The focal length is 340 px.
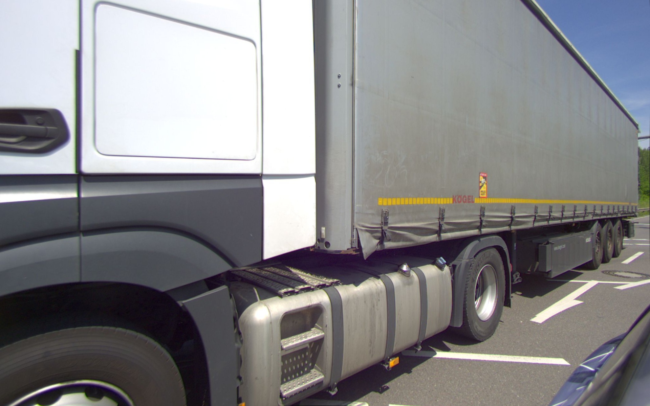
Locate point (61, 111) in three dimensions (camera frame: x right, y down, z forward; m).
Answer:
(-0.95, -0.31, 1.23)

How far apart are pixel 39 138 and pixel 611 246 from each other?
35.4 feet

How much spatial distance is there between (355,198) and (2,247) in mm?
1595

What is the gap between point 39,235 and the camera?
1.17 meters

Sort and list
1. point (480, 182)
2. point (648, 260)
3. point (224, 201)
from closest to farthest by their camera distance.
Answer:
1. point (224, 201)
2. point (480, 182)
3. point (648, 260)

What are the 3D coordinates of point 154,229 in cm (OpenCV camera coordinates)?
(-69, 12, 139)

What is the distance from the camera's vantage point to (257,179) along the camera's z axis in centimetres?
180

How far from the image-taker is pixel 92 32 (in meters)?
1.29

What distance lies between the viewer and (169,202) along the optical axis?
1431mm

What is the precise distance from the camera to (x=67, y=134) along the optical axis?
1.24 m

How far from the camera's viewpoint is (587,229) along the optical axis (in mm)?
6943

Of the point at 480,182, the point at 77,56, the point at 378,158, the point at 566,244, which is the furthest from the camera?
the point at 566,244

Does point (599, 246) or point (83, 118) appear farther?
point (599, 246)

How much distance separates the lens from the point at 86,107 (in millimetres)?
1279

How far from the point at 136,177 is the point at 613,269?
9.28 metres

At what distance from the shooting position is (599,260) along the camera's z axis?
7444 millimetres

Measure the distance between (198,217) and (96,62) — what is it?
0.70 metres

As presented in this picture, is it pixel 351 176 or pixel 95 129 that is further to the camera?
pixel 351 176

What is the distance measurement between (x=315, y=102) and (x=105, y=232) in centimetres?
120

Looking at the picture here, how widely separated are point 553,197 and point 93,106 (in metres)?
5.60

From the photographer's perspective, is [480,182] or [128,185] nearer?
[128,185]

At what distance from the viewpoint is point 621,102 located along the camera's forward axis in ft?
27.6

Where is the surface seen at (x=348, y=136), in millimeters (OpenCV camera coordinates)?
(166, -359, 2007)
